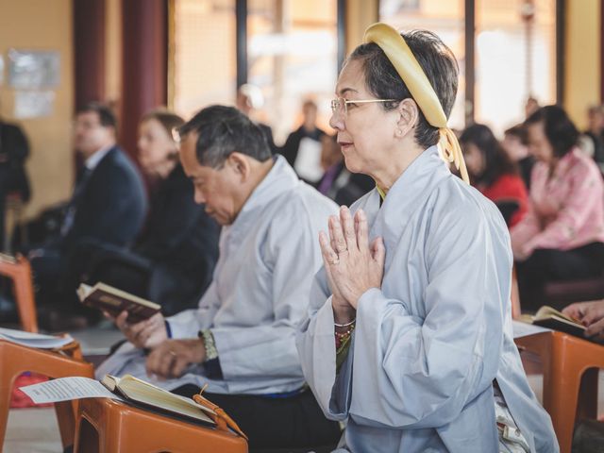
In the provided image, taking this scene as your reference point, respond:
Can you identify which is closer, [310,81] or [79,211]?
[79,211]

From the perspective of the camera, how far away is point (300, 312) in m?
3.77

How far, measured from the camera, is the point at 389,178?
2915 mm

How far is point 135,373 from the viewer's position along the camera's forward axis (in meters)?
4.31

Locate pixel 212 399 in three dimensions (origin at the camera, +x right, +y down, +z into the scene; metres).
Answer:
(-0.23, 0.44, 3.84)

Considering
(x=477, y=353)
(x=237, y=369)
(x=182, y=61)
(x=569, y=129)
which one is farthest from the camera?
(x=182, y=61)

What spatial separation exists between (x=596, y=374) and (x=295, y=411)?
89 centimetres

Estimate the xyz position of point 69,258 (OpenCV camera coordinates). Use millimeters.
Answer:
(-1294, 176, 8395)

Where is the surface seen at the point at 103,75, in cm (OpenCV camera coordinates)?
(-188, -144, 1431)

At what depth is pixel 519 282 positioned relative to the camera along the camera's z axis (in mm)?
8966

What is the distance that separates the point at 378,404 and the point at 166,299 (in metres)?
4.32

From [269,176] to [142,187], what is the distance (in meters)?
5.00

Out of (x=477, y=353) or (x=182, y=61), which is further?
(x=182, y=61)

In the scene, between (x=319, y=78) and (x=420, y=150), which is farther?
(x=319, y=78)

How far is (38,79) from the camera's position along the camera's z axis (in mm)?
14464

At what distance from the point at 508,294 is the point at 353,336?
30cm

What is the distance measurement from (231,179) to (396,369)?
169cm

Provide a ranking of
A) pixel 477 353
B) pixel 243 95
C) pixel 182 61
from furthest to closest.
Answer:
1. pixel 182 61
2. pixel 243 95
3. pixel 477 353

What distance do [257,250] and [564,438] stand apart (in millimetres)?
930

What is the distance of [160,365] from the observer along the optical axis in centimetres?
385

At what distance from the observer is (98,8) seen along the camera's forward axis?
46.8ft

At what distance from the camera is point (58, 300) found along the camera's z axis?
9.12m

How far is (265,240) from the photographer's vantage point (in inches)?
158
